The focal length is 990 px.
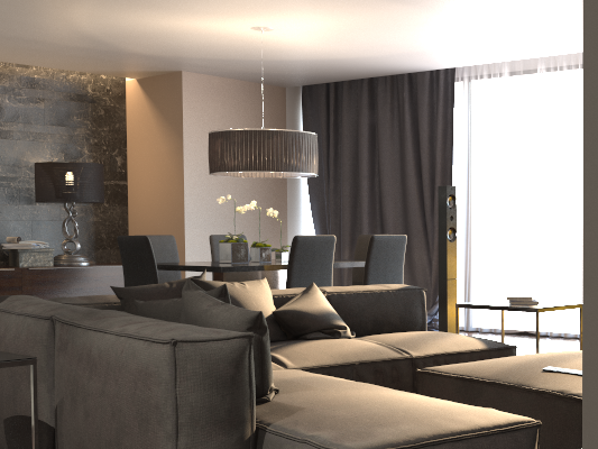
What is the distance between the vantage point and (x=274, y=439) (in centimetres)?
304

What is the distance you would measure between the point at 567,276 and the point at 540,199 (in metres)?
0.77

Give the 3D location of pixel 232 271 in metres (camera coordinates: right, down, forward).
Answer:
(-0.43, 0.31, 6.75)

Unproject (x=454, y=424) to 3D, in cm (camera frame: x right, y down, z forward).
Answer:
(47, 61, 294)

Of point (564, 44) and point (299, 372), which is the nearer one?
point (299, 372)

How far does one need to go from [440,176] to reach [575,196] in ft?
4.58

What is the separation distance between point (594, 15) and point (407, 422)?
2157mm

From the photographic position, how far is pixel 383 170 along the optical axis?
999cm

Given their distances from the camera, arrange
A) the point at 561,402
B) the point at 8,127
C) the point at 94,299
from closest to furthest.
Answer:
the point at 561,402
the point at 94,299
the point at 8,127

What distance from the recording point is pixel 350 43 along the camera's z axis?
8070mm

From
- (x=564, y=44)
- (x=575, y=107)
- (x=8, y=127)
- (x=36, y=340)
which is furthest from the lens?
(x=8, y=127)

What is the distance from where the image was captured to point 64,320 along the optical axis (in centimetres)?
375

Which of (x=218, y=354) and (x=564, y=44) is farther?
(x=564, y=44)

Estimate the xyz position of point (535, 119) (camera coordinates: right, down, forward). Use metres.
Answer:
(2.17, -0.98, 8.94)

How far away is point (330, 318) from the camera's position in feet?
16.6

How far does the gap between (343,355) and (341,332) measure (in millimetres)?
383

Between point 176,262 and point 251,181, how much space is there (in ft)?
7.61

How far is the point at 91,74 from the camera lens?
1020cm

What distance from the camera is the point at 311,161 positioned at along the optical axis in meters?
7.41

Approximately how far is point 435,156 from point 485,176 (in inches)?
20.5

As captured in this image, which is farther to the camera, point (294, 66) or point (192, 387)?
point (294, 66)

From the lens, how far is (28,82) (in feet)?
32.1

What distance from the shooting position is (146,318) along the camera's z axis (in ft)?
11.6
